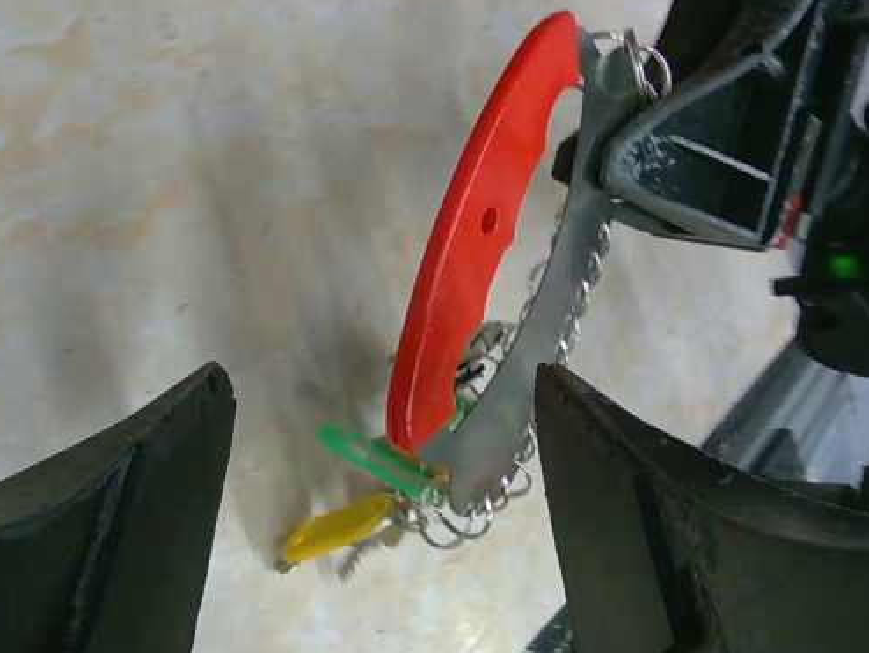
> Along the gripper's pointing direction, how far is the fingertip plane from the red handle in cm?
3.5 cm or so.
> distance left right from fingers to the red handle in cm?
It's 2.1 cm right.
